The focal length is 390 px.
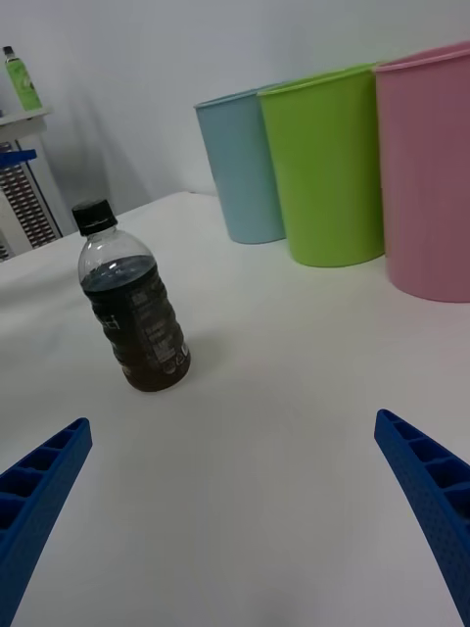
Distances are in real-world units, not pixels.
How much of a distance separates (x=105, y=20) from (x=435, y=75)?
1049mm

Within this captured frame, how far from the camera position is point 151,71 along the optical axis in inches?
37.11

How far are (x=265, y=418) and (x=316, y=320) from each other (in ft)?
0.477

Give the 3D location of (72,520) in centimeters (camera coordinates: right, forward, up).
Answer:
(-11.4, 27.5, -14.8)

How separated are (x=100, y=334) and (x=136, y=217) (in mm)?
558

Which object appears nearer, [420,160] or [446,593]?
[446,593]

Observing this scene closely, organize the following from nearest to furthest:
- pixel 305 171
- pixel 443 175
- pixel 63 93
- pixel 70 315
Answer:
pixel 443 175
pixel 305 171
pixel 70 315
pixel 63 93

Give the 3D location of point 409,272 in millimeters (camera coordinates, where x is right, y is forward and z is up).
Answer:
(190, 407, 46)

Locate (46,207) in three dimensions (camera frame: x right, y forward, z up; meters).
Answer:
(-1.507, 3.125, 0.894)

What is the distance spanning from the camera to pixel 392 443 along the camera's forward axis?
13.0 centimetres

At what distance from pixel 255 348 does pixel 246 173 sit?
1.007 ft

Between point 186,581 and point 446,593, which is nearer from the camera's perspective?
point 446,593

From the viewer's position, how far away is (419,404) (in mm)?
293

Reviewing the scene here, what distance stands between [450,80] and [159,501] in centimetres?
38.2

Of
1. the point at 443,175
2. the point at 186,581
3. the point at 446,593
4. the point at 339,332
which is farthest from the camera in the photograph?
the point at 339,332

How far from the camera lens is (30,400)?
16.33 inches

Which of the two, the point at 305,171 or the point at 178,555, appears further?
the point at 305,171

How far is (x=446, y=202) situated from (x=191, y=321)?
0.299 meters

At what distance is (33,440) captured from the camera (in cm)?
35.8

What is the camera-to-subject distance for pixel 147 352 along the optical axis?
35.2cm

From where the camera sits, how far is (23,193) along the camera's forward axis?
9.940 feet

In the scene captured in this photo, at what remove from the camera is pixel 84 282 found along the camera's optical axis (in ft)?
1.059

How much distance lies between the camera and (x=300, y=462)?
0.274 meters
